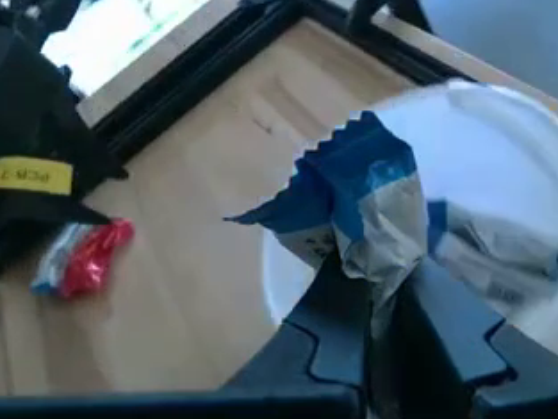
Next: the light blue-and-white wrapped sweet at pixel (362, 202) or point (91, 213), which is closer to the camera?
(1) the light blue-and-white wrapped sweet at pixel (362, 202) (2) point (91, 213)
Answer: (1)
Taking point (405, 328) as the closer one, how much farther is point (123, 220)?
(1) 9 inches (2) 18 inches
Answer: (2)
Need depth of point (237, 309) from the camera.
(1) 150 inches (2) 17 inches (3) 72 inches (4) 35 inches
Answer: (2)
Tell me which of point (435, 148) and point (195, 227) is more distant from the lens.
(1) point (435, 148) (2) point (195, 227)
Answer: (2)
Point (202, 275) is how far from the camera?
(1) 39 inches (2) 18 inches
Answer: (2)
